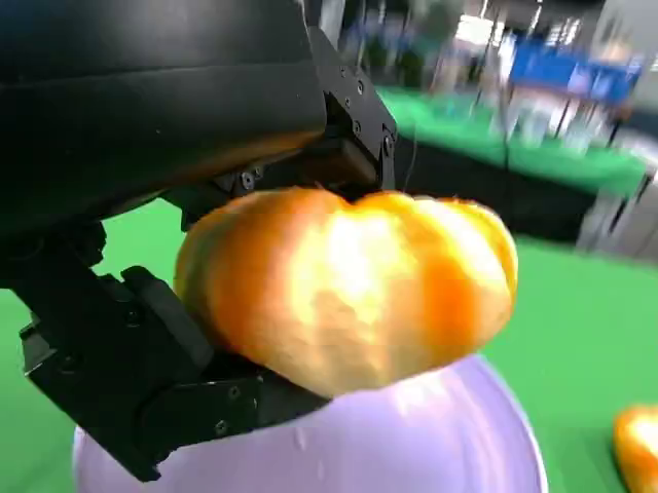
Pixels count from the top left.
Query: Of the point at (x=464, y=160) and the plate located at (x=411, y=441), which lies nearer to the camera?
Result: the plate located at (x=411, y=441)
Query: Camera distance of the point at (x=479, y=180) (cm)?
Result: ~92.1 centimetres
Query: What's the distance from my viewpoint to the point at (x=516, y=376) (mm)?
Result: ~253 millimetres
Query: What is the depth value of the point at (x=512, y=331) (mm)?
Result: ~300 millimetres
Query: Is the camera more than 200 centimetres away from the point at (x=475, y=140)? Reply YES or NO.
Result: NO
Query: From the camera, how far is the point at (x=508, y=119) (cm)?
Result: ~93.5 centimetres
